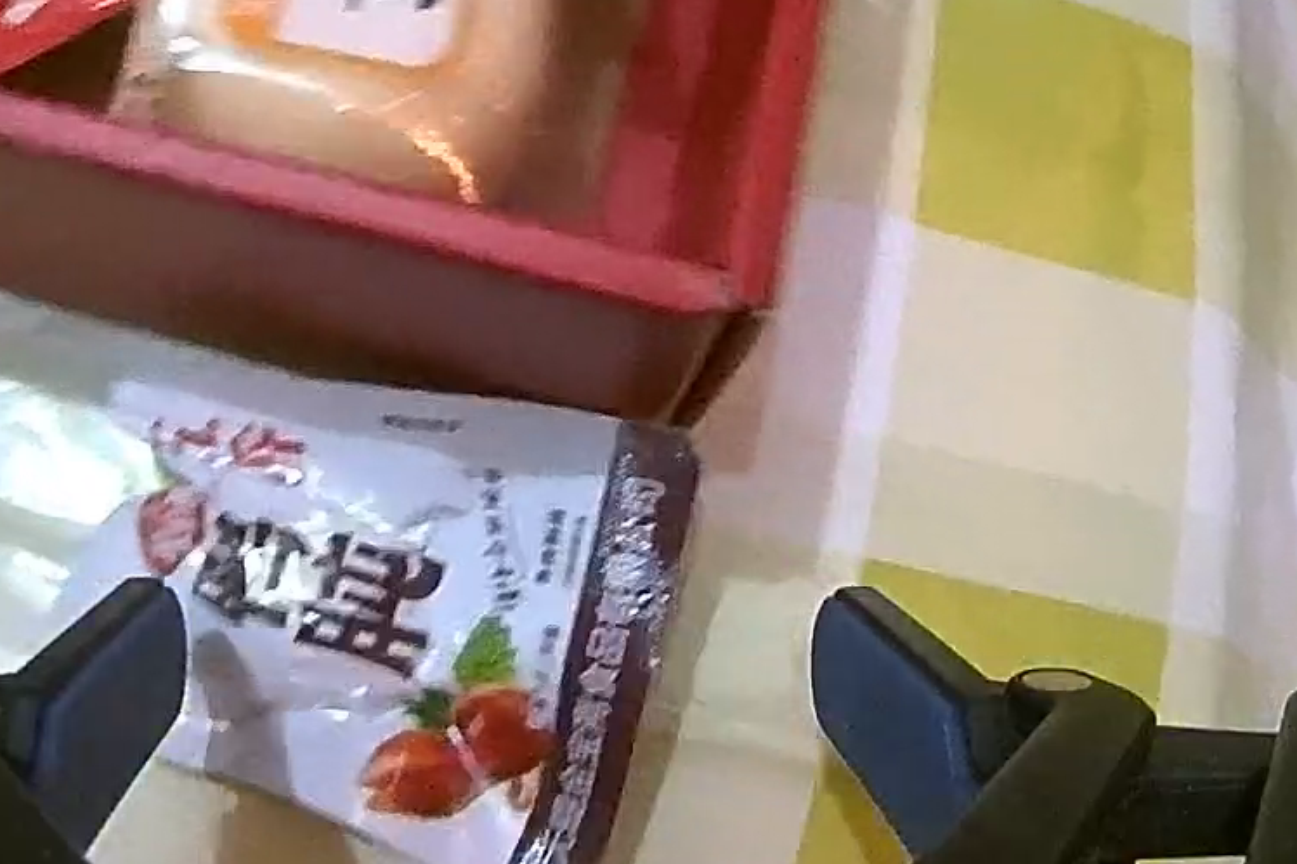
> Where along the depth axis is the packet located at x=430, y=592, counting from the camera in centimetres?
about 16.8 cm
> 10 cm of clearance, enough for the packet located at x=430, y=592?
yes
